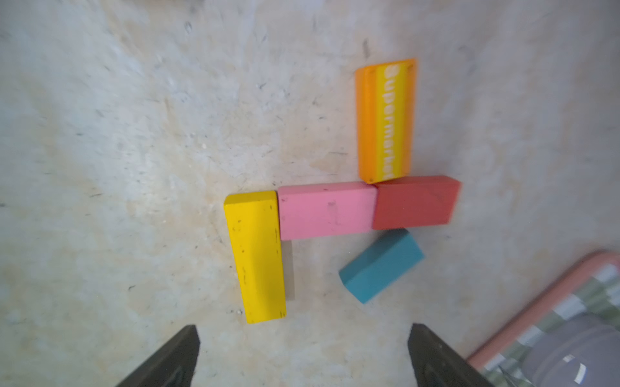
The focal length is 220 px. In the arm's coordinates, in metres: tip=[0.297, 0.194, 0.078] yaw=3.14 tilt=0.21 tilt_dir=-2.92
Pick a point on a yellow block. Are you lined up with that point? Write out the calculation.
Yellow block: pixel (257, 256)
Where the gripper would land: (289, 242)
Offset right in the picture ~ -0.021 m
Offset up in the picture ~ 0.002 m
Picture right, in the arm's axes = (cos(yaw), sin(yaw)) = (cos(3.14), sin(3.14)) = (-1.000, 0.002)
Picture up, in the arm's axes = (-sin(yaw), cos(yaw)) = (-0.002, -1.000)
Move = offset right * picture right + offset up * picture up = -0.021 * (-1.000, 0.002) + 0.002 * (-0.002, -1.000) = (0.021, -0.002) m
New position = tip + move = (0.297, 0.194) + (0.021, -0.002) = (0.318, 0.192) m
Length of the move = sqrt(0.021**2 + (-0.002)**2) = 0.021 m
Lined up (within 0.02 m)? 0.021 >= 0.02, so no
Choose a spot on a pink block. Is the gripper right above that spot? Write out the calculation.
Pink block: pixel (326, 210)
Where the gripper would land: (289, 242)
Offset right in the picture ~ 0.021 m
Offset up in the picture ~ 0.028 m
Picture right, in the arm's axes = (cos(yaw), sin(yaw)) = (cos(3.14), sin(3.14)) = (-1.000, 0.002)
Picture up, in the arm's axes = (-sin(yaw), cos(yaw)) = (-0.002, -1.000)
Move = offset right * picture right + offset up * picture up = 0.021 * (-1.000, 0.002) + 0.028 * (-0.002, -1.000) = (-0.021, -0.028) m
New position = tip + move = (0.297, 0.194) + (-0.021, -0.028) = (0.276, 0.166) m
Length of the move = sqrt((-0.021)**2 + (-0.028)**2) = 0.035 m
Lined up (within 0.02 m)? 0.035 >= 0.02, so no
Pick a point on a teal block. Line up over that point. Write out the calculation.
Teal block: pixel (381, 265)
Where the gripper would land: (289, 242)
Offset right in the picture ~ 0.064 m
Offset up in the picture ~ -0.016 m
Picture right, in the arm's axes = (cos(yaw), sin(yaw)) = (cos(3.14), sin(3.14)) = (-1.000, 0.002)
Picture up, in the arm's axes = (-sin(yaw), cos(yaw)) = (-0.002, -1.000)
Move = offset right * picture right + offset up * picture up = 0.064 * (-1.000, 0.002) + (-0.016) * (-0.002, -1.000) = (-0.064, 0.016) m
New position = tip + move = (0.297, 0.194) + (-0.064, 0.016) = (0.233, 0.210) m
Length of the move = sqrt((-0.064)**2 + 0.016**2) = 0.066 m
Lined up already (within 0.02 m)? 0.066 >= 0.02, so no
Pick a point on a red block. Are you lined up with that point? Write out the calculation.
Red block: pixel (416, 203)
Where the gripper would land: (289, 242)
Offset right in the picture ~ 0.079 m
Offset up in the picture ~ 0.029 m
Picture right, in the arm's axes = (cos(yaw), sin(yaw)) = (cos(3.14), sin(3.14)) = (-1.000, 0.002)
Picture up, in the arm's axes = (-sin(yaw), cos(yaw)) = (-0.002, -1.000)
Move = offset right * picture right + offset up * picture up = 0.079 * (-1.000, 0.002) + 0.029 * (-0.002, -1.000) = (-0.079, -0.029) m
New position = tip + move = (0.297, 0.194) + (-0.079, -0.029) = (0.218, 0.165) m
Length of the move = sqrt((-0.079)**2 + (-0.029)**2) = 0.084 m
Lined up (within 0.02 m)? 0.084 >= 0.02, so no
